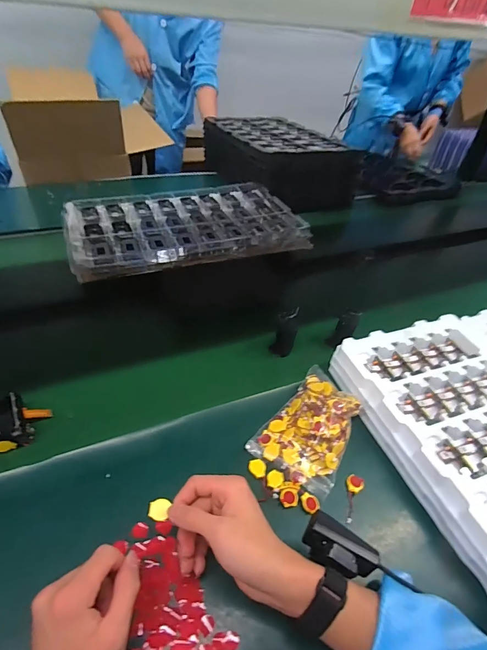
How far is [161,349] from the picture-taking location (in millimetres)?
761

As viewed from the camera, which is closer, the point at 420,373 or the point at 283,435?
the point at 283,435

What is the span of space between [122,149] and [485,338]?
110.1 centimetres

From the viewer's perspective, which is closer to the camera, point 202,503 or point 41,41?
point 202,503

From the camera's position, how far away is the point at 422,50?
148.3 centimetres

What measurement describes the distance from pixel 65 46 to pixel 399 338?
1.584m

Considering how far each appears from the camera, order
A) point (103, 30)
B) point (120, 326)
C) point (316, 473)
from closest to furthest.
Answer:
1. point (316, 473)
2. point (120, 326)
3. point (103, 30)

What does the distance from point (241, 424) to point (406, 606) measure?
265 mm

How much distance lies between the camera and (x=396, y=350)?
565mm

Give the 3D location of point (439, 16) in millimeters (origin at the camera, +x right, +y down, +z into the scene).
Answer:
(154, -239, 304)

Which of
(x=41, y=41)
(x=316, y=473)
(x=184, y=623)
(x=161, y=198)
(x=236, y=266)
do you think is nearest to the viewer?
(x=184, y=623)

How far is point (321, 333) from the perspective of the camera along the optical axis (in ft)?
2.202

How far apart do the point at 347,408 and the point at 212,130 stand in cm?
117.8

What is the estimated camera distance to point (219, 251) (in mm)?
768

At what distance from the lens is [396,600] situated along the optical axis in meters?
0.289

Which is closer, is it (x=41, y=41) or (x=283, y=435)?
(x=283, y=435)

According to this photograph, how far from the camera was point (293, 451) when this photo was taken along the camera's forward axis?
446 millimetres

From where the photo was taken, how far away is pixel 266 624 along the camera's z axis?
32.1 centimetres

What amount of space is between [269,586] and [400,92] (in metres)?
1.783

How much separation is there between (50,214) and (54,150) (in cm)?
22.1

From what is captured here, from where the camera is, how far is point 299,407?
19.45 inches

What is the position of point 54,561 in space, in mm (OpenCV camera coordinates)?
(-209, 261, 371)

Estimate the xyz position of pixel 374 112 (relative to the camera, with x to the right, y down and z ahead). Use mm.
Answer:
(534, -854, 1545)
